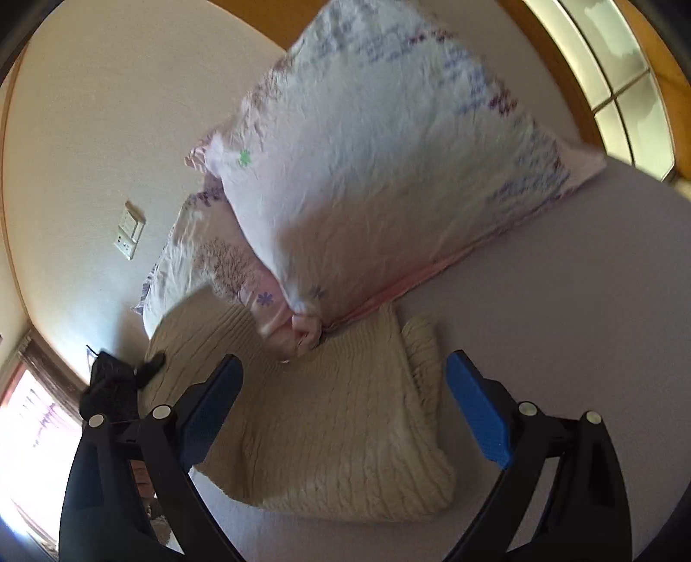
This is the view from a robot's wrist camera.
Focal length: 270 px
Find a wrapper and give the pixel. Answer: No wrapper in view, so I can't say.
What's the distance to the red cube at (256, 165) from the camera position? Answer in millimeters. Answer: This image doesn't seem to have a red cube in it.
What's the depth to the flowered pillow at (388, 151)? Answer in millimeters. Answer: 254 mm
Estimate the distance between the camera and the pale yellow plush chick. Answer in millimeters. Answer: I can't tell, because I don't see any pale yellow plush chick.
Where in the image can you see the wall switch? Answer: (129, 231)
